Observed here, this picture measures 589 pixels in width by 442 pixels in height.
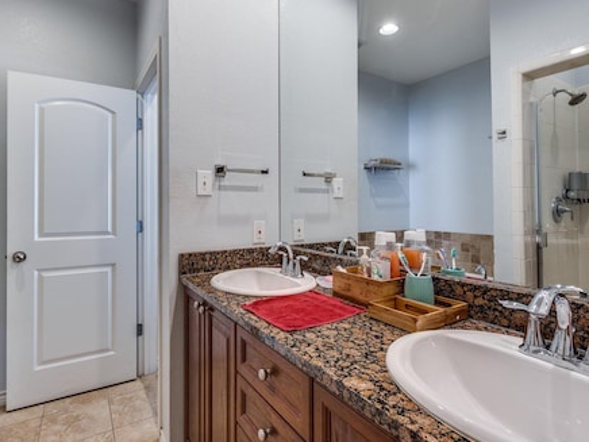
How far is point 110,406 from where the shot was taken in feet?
6.71

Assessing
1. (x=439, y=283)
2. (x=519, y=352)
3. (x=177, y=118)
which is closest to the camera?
(x=519, y=352)

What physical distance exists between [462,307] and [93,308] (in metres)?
2.15

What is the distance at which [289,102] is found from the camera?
181 cm

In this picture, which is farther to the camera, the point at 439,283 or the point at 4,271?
the point at 4,271

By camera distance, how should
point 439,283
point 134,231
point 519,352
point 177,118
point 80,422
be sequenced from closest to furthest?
point 519,352, point 439,283, point 177,118, point 80,422, point 134,231

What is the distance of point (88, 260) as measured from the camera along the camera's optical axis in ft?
7.02

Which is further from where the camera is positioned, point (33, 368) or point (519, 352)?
point (33, 368)

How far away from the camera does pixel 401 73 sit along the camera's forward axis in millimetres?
1327

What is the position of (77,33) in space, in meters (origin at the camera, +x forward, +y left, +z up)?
(2.17, 1.46, 1.27)

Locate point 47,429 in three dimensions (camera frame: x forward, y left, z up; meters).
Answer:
(1.83, 1.32, -1.10)

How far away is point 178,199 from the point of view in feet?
5.06

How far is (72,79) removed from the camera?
216 centimetres

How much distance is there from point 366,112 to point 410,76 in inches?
9.0

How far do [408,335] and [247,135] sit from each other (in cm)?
124

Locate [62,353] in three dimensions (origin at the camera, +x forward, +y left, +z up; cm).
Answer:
(210, 144, -81)

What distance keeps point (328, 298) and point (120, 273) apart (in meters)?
1.61

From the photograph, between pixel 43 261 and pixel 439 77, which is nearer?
pixel 439 77

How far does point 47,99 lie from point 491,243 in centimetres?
243

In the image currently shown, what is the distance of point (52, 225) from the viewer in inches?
79.9

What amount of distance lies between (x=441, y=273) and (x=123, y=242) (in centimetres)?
197

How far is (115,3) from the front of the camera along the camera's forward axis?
2.28 metres

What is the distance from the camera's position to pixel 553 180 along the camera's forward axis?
35.0 inches
